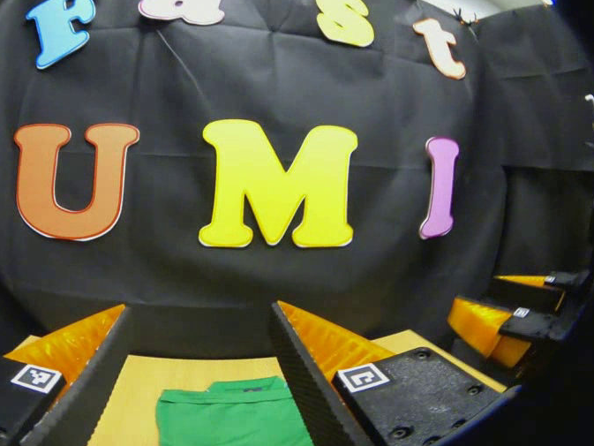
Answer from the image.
Estimate the distance between the camera and the surface at x=264, y=43.
A. 97.6 cm
B. 316.3 cm
C. 175.7 cm
D. 54.2 cm
Answer: D
depth check: the surface at x=202, y=94 vs the surface at x=435, y=235, which is farther
A. the surface at x=435, y=235
B. the surface at x=202, y=94
Answer: A
How far from the camera would you say the surface at x=338, y=295 is?
A. 311.5 cm
B. 67.0 cm
C. 144.4 cm
Answer: B
Is the distance from the camera to the surface at x=422, y=87 smaller than the distance from the camera to the surface at x=156, y=199?
A. Yes
B. No
Answer: B
Please compute the straight-line distance between the surface at x=156, y=199 and the surface at x=264, y=43.
A. 92.0 cm
B. 48.4 cm
Answer: B
How far back from the lens is the surface at x=425, y=70?
A. 69.2 cm
B. 32.8 cm
Answer: A
distance the surface at x=422, y=87 and the surface at x=202, y=94
A. 31.8 cm
B. 63.1 cm
Answer: B
